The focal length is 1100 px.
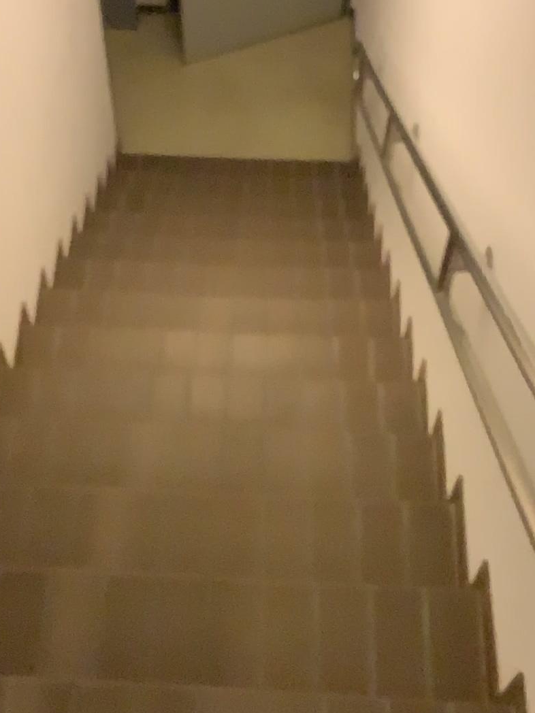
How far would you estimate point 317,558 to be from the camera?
2341 millimetres

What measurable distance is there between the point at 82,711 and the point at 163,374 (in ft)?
4.67

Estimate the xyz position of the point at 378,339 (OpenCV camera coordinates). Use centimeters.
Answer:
(35, -5, 346)

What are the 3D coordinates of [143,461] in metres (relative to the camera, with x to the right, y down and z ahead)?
(-0.31, 0.26, 2.69)

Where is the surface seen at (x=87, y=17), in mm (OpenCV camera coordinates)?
(-756, -1416, 4693)

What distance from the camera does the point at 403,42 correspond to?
12.3 ft

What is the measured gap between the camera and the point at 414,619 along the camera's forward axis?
7.04ft

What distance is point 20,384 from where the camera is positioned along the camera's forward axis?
3058 millimetres

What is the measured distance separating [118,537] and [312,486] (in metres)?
0.50

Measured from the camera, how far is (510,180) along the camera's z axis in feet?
6.93

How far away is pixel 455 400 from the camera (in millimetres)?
2668

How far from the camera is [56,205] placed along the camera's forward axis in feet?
13.2

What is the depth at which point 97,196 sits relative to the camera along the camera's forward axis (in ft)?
15.8

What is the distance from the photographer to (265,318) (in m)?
3.59
